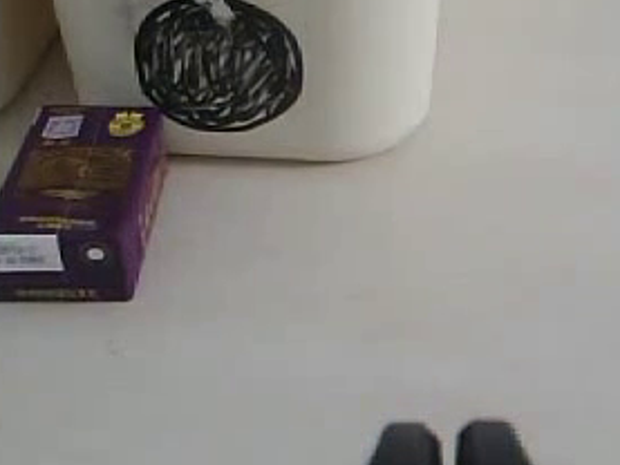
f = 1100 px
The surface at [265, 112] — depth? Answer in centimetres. 46.0 cm
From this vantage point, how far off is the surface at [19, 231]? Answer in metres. 0.401 m
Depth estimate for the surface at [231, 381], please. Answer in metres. 0.376 m
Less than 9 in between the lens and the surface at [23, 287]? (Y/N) N
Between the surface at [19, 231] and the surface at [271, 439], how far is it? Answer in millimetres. 119 mm
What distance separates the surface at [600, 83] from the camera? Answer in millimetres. 526 mm
